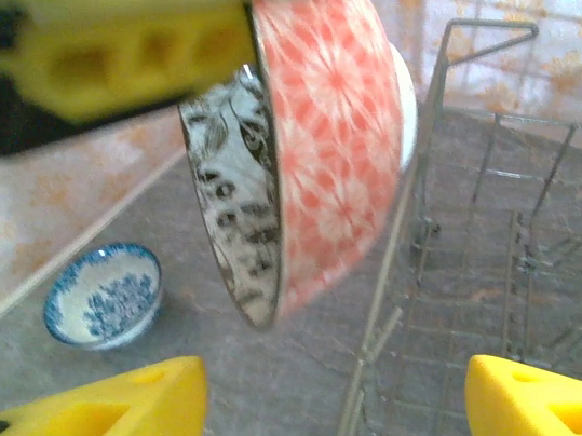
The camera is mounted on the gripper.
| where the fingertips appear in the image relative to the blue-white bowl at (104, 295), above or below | below |
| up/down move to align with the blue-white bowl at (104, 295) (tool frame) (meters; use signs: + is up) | -0.20 |
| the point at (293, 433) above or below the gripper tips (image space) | below |
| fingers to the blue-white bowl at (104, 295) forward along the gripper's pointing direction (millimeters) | 304 |
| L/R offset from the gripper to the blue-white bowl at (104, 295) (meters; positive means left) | 0.25 |
